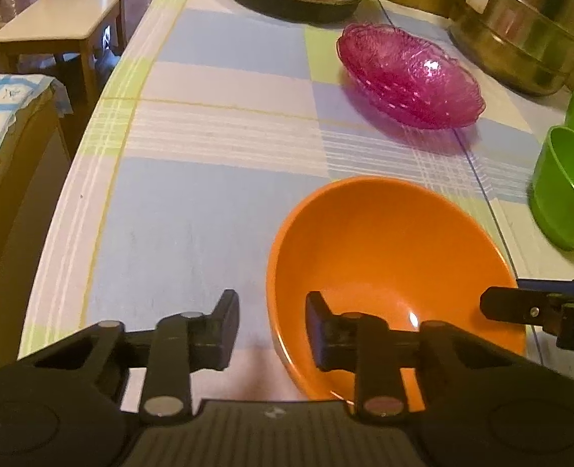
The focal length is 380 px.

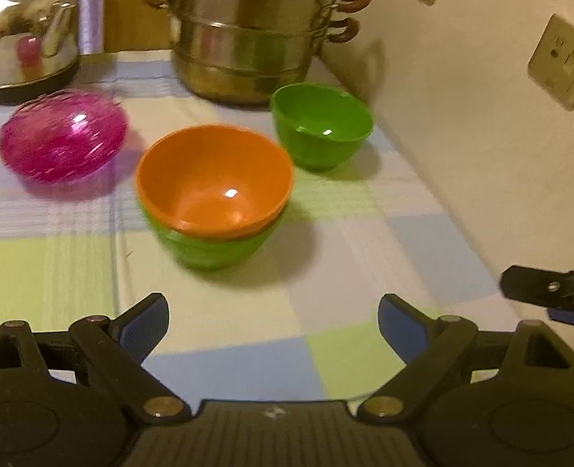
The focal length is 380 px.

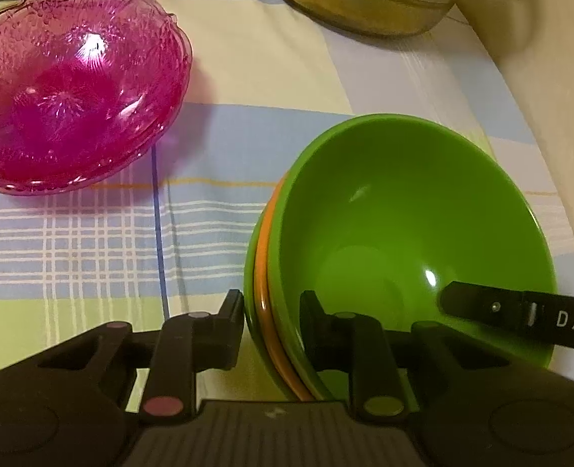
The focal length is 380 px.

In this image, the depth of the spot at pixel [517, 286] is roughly 178 mm.
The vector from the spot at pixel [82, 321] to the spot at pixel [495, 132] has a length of 449 mm.
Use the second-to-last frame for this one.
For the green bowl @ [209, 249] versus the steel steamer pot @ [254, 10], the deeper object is the steel steamer pot.
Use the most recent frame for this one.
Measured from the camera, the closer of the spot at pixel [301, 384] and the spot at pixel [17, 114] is the spot at pixel [301, 384].
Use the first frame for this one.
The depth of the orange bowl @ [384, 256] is 235 mm.
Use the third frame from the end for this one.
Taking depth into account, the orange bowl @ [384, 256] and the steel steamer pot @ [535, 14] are 495 mm apart.
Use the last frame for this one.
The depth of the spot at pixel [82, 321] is 198 mm.
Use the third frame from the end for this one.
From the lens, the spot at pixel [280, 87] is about 377 mm away.
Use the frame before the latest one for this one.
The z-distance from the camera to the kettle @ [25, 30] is 414 mm.
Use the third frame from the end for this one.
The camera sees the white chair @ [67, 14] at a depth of 1004 mm.
